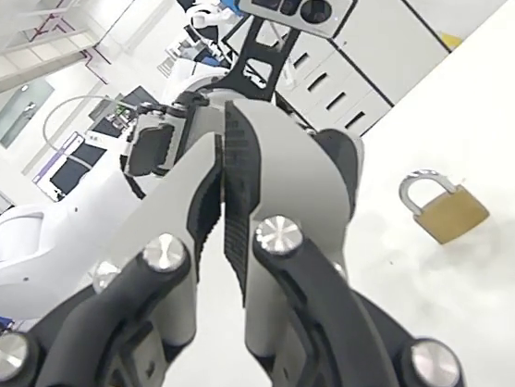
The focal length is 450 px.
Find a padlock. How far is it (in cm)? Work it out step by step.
Pixel: (452, 213)
Edge pixels: (420, 226), (457, 186)
Span in the image = √((457 - 420)² + (226 - 186)²) = 54 px
True span ≈ 4.0 cm
Distance = focal length · true span / span in the image = 450 · 4.0 / 54 = 33.3 cm
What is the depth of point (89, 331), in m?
0.072
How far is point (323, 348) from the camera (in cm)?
6.9
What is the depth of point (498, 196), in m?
0.319
